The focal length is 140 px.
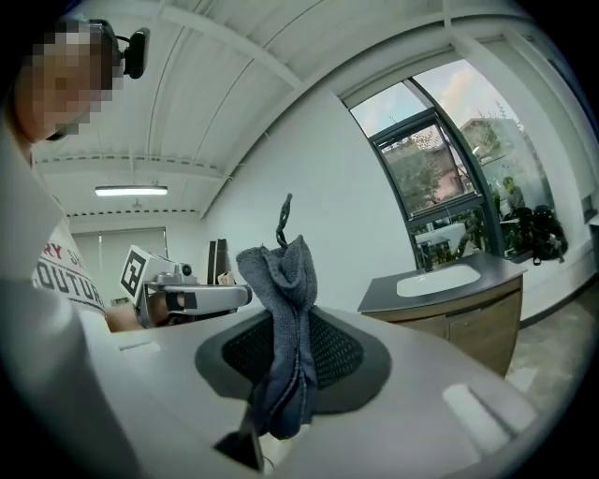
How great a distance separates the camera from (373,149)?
115.6 centimetres

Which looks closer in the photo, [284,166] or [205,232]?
[284,166]

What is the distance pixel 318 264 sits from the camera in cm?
136.6

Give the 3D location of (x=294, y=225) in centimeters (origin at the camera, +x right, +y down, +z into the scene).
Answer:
(-2.4, -10.5, 153.8)

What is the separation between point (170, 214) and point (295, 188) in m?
3.586

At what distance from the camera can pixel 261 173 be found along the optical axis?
6.104ft

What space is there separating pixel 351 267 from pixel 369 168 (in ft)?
2.727

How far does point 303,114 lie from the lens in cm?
135.2

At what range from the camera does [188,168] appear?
1872mm

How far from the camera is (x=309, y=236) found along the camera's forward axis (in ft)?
4.656

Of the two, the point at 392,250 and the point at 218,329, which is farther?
the point at 392,250

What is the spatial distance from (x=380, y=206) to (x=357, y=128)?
72.9 centimetres

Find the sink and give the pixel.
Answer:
(438, 278)

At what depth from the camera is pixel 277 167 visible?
65.31 inches

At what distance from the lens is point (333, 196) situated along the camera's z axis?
1.227 metres

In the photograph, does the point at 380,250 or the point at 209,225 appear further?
the point at 209,225

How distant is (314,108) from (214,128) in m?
1.318

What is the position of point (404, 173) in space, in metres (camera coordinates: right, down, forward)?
(1.021, -0.585, 1.081)

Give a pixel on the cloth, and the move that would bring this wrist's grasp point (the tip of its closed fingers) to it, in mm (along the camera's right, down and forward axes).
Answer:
[280, 308], offset (-4, -5, -21)
